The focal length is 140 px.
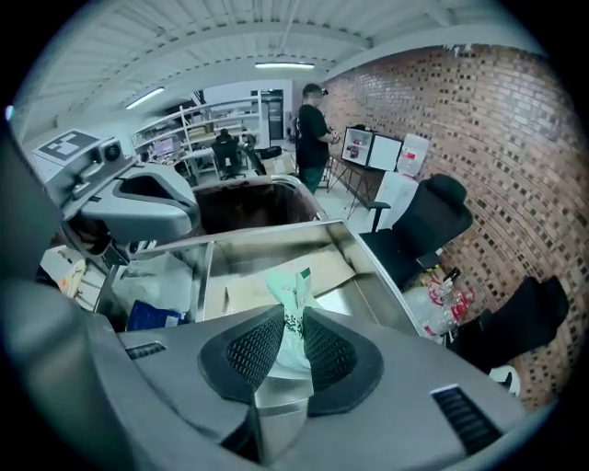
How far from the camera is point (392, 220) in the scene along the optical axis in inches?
79.25

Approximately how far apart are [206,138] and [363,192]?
6.070 m

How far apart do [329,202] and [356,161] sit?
116.7 cm

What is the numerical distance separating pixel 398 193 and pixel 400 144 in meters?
1.012

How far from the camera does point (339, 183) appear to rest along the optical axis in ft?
12.999

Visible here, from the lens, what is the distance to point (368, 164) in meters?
2.130

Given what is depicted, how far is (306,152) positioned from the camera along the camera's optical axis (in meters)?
1.975

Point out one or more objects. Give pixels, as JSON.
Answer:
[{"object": "tan sheet", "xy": [250, 289]}, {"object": "pale green packet", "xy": [297, 292]}]

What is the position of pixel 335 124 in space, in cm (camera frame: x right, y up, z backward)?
(164.7, 373.7, -371.6)

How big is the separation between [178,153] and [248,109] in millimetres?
3259

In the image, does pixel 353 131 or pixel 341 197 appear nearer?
pixel 353 131

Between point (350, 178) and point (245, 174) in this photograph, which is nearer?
point (350, 178)

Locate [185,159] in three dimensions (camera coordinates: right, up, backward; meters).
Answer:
(-3.811, 2.965, -4.206)

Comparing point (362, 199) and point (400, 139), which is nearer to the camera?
point (400, 139)

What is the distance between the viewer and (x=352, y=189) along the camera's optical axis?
3491mm

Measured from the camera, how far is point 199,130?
14.176 feet

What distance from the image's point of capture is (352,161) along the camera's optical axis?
242.5 centimetres

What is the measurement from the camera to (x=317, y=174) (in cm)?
222.8
